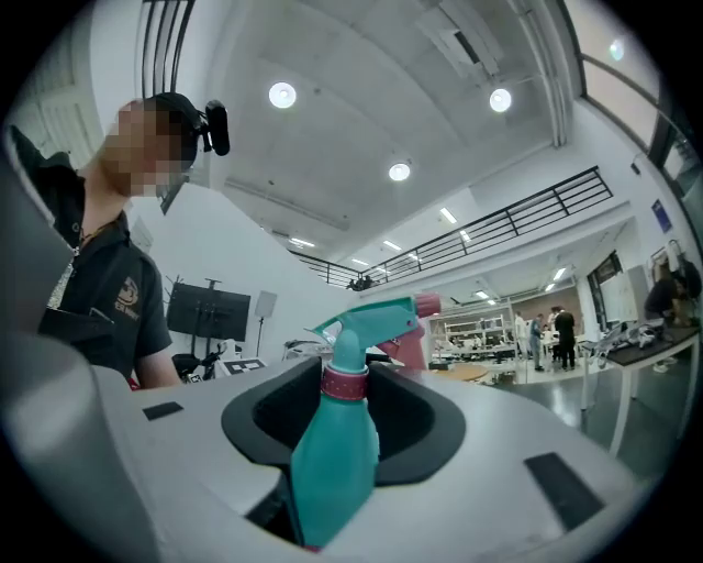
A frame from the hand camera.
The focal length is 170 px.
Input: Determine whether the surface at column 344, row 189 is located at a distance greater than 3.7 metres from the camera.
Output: yes
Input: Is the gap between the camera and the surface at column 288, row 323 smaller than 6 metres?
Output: yes
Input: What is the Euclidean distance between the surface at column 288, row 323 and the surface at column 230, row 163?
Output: roughly 4.92 metres
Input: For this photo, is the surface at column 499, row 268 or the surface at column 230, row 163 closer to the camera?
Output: the surface at column 499, row 268
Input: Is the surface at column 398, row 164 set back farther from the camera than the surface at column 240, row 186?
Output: no
